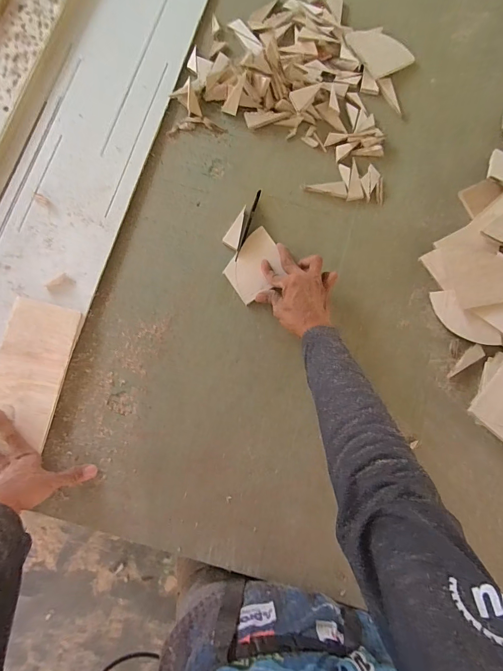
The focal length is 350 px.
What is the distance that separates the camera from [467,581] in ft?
0.794

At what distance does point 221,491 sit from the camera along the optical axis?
1.759 ft

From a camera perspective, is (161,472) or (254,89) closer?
(161,472)

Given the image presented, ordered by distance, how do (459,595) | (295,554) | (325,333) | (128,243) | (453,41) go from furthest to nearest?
(453,41) → (128,243) → (295,554) → (325,333) → (459,595)

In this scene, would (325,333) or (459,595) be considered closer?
(459,595)

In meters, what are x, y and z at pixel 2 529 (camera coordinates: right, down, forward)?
(-0.274, 0.213, 0.383)

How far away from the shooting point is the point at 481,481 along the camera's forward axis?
1.798 feet

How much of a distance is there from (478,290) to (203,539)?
0.579 metres

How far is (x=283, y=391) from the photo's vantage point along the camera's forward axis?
1.848 ft

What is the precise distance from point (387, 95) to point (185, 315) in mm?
547

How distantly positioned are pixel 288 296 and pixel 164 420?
27.1 cm

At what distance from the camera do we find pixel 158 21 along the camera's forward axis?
62.2cm

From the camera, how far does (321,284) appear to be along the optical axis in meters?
0.540

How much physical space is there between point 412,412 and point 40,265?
64.2 centimetres

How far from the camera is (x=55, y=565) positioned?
1181 mm

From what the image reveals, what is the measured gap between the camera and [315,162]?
621 mm

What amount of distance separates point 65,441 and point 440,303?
64.3 cm

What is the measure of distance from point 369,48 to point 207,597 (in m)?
0.957

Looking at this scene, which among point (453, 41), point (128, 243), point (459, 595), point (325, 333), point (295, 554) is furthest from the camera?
point (453, 41)

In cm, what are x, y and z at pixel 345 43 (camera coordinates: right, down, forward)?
(17.2, -53.6, 64.1)

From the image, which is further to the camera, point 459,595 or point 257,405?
point 257,405

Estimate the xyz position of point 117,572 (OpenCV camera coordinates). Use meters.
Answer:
(-0.459, 0.811, 1.194)

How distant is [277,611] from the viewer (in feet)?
1.456
